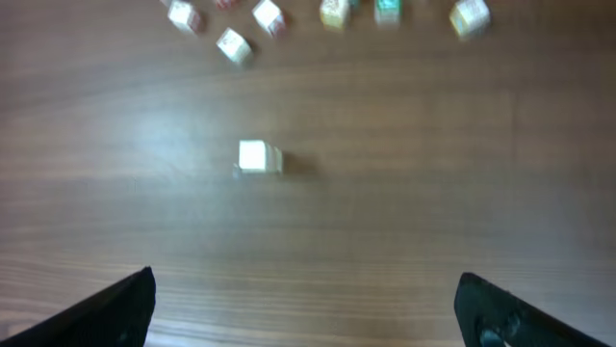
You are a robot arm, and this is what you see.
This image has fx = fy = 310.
Question: Does the hand have to go higher or lower in its camera image to point at the small pale wooden cube at (x=232, y=43)? Reply in plain English.
Answer: I'd say up.

Question: Looking at the gripper, is the small pale wooden cube at (x=232, y=43) off to its left or its right? Reply in plain English.
Answer: That's left.

Question: Along the approach axis only, how far from the fingertips to the small pale wooden cube at (x=232, y=43), in centimetres? Reply in plain English.
Answer: 40.7 centimeters forward.

